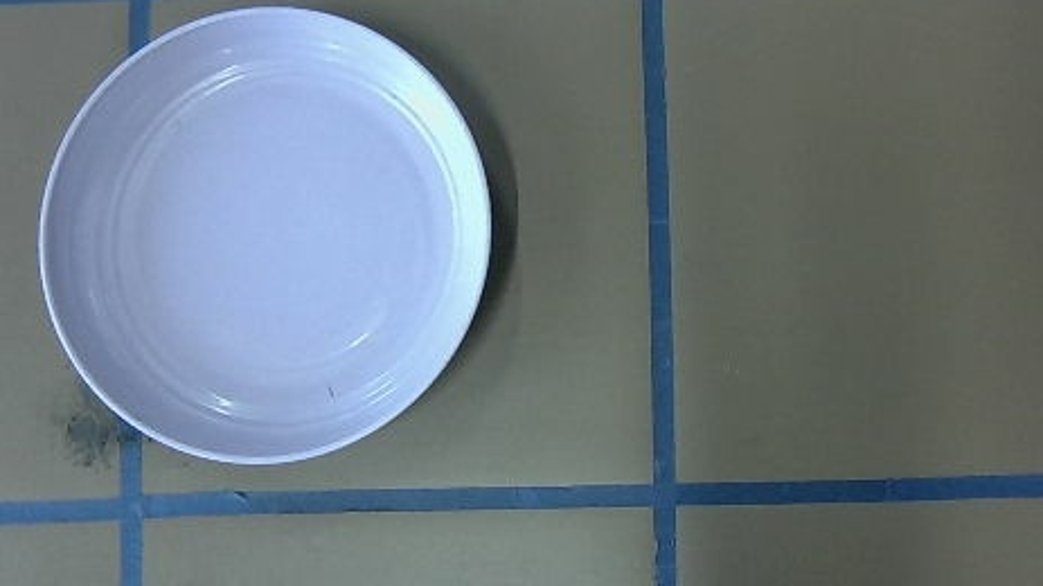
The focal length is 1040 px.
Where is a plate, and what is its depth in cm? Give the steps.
Position in the image: (266, 217)
Edge pixels: (263, 7), (263, 463)
Size in pixels = 463 − 7 = 456 px
Actual size ≈ 19.8 cm
Depth = focal length × actual size / size in pixels = 1040 × 19.8 / 456 = 45.2 cm
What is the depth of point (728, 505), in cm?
45.6
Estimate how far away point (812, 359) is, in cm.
46.1
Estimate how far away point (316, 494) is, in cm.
46.3
